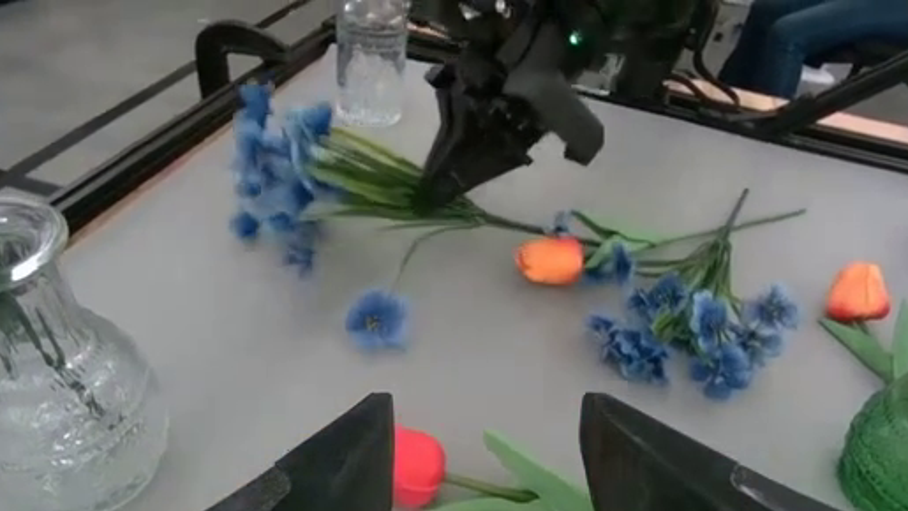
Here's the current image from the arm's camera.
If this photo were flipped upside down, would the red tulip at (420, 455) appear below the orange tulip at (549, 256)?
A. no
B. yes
A.
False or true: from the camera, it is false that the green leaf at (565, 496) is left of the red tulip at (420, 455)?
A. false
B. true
B.
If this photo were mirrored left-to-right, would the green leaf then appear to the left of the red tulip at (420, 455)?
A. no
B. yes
B.
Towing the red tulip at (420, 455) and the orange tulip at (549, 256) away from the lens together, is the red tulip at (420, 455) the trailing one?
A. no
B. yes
B.
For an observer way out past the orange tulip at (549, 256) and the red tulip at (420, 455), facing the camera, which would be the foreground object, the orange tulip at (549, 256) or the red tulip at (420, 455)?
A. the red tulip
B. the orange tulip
B.
